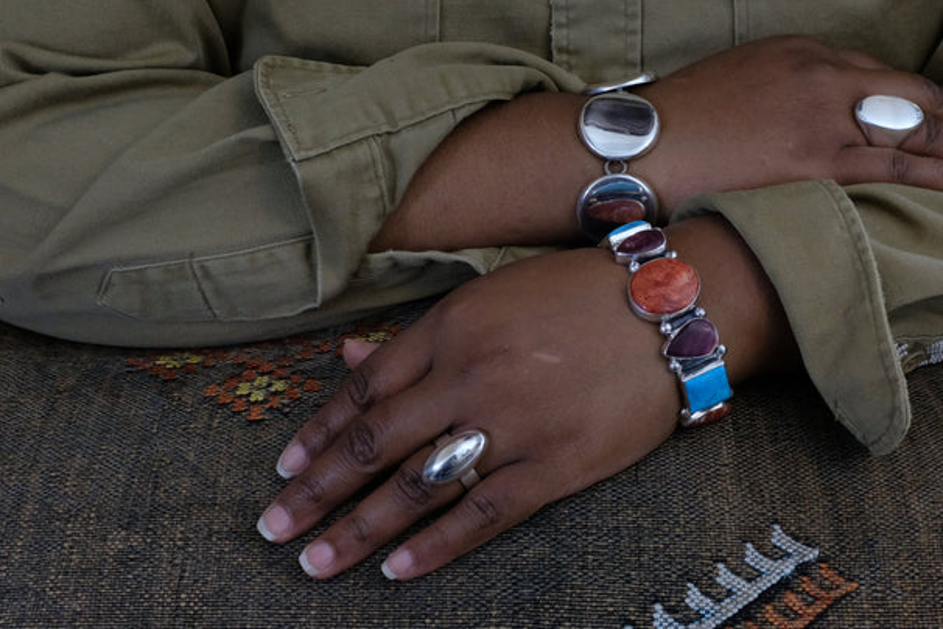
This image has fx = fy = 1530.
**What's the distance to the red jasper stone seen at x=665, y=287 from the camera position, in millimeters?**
551 mm

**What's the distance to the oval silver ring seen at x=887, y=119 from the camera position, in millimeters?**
607 mm

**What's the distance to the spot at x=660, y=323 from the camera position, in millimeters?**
552 mm

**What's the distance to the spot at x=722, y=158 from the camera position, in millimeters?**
610 mm

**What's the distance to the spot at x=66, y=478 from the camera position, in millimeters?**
559 mm

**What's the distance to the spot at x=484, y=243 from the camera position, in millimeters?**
620 mm

